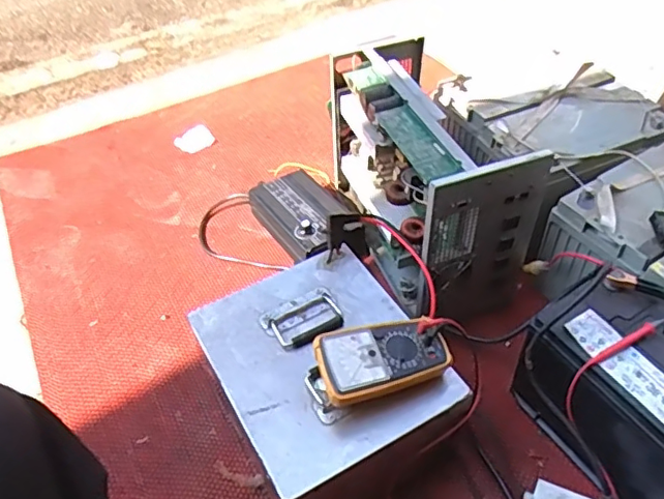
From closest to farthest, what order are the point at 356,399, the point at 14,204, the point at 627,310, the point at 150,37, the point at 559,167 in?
1. the point at 356,399
2. the point at 627,310
3. the point at 559,167
4. the point at 14,204
5. the point at 150,37

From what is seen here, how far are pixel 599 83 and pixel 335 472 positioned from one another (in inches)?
35.96

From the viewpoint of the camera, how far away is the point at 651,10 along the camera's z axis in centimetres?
189.2

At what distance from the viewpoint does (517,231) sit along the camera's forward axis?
2.947 feet

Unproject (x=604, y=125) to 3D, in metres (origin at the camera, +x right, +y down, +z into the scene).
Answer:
(0.480, -0.218, 1.034)

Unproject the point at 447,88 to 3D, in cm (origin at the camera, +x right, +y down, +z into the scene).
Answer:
(22.5, -31.4, 114.6)

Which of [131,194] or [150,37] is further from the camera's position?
[150,37]

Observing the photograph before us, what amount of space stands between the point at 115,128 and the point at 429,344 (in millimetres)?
1091

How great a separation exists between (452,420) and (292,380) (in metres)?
0.211

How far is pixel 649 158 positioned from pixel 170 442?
887 mm

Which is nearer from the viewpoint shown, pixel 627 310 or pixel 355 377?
pixel 355 377

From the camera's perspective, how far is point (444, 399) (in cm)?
73.1

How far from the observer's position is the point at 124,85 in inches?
67.26

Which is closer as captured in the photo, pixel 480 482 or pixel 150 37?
pixel 480 482

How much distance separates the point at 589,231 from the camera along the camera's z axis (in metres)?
0.889

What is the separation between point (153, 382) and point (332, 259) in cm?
35.6

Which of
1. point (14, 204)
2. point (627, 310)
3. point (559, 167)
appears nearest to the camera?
point (627, 310)

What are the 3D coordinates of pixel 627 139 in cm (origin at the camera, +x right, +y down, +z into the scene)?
(50.8, -18.9, 100.9)

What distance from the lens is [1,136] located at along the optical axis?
1484 millimetres

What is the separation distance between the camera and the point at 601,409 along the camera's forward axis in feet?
2.626

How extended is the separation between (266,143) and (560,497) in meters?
0.952

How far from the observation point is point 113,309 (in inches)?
42.01

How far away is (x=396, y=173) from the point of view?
0.983 m
